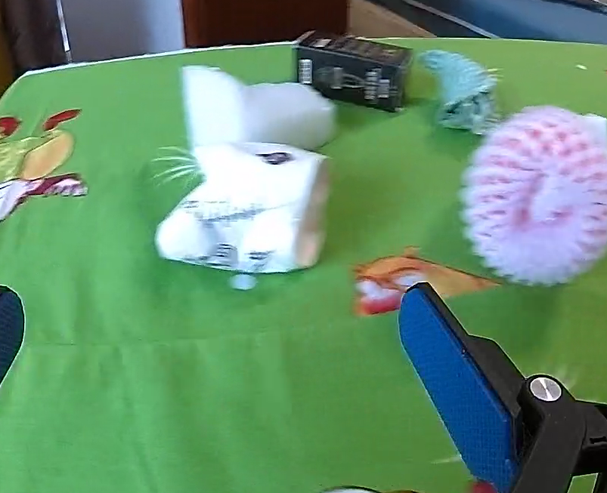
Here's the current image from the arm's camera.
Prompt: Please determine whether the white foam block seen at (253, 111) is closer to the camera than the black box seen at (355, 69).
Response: yes

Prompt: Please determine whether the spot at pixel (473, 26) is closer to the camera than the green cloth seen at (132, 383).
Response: no

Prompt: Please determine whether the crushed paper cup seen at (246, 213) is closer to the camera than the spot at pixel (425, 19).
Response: yes

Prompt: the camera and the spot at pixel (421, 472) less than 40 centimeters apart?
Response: yes

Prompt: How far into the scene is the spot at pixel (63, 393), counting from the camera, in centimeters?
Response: The spot at pixel (63, 393) sits about 16.9 centimeters away.

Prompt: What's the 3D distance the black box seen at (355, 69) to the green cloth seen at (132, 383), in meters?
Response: Straight line: 0.259 meters.

